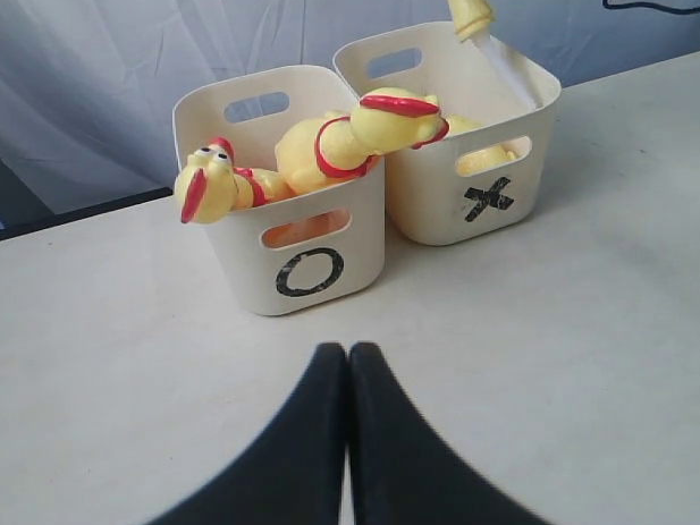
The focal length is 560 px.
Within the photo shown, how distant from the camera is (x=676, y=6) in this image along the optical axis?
0.881 m

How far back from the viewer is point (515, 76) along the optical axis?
0.576 metres

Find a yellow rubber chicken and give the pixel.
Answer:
(345, 140)

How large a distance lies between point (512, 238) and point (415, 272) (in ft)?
0.366

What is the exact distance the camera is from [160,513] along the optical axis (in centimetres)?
42.2

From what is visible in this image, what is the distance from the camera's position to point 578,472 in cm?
41.3

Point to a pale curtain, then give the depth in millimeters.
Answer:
[119,54], 735 millimeters

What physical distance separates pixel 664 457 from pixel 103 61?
763 millimetres

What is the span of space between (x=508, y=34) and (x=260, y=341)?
24.66 inches

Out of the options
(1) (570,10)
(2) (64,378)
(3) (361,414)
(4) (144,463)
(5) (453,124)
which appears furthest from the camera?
(1) (570,10)

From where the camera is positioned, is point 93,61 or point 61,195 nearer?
point 93,61

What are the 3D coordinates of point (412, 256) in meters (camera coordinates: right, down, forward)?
(0.065, -0.006, 0.585)

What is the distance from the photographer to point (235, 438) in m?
0.459

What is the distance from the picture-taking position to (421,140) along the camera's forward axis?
0.319 meters

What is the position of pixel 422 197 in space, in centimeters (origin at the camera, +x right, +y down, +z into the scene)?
(7.0, -6.3, 53.8)

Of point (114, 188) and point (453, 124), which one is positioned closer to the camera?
point (453, 124)

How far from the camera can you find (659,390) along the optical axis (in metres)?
0.451

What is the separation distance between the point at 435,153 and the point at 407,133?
0.615 ft

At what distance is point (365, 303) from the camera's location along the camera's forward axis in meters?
0.546
